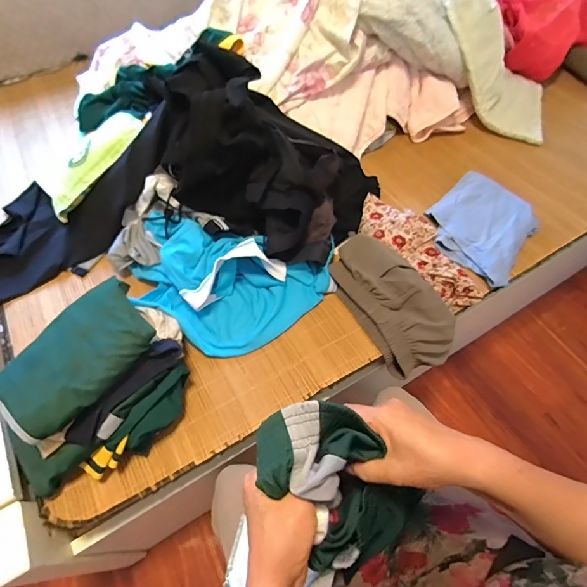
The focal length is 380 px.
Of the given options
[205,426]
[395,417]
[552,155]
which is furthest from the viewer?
[552,155]

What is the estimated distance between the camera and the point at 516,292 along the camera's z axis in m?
1.60

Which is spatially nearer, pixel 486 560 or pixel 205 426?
pixel 486 560

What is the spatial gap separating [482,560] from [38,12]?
66.16 inches

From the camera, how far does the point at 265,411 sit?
0.71 meters

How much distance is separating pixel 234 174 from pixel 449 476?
65.5cm

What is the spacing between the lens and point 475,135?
3.693 feet

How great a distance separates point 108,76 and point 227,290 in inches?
28.60

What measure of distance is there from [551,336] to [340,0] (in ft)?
3.82

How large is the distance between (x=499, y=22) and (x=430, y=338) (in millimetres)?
948

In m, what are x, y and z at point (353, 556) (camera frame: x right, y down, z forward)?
(0.058, 0.255, 0.367)

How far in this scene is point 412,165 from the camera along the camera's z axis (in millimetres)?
1060

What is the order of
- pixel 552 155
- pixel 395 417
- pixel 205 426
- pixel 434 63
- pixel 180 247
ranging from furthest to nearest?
1. pixel 552 155
2. pixel 434 63
3. pixel 180 247
4. pixel 205 426
5. pixel 395 417

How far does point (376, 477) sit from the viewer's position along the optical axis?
14.12 inches

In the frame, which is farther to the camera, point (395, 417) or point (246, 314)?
point (246, 314)

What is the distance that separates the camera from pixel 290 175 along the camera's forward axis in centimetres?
77.3

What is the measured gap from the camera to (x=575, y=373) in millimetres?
1194

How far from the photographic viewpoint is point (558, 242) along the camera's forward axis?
0.92 metres

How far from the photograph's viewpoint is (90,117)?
930 millimetres

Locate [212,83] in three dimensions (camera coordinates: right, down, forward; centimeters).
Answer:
(-15.0, -38.6, 69.8)

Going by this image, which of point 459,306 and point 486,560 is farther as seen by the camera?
point 459,306

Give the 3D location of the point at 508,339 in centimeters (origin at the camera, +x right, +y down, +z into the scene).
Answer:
(70.9, 15.2, 125.3)

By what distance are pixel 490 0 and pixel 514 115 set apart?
311 mm
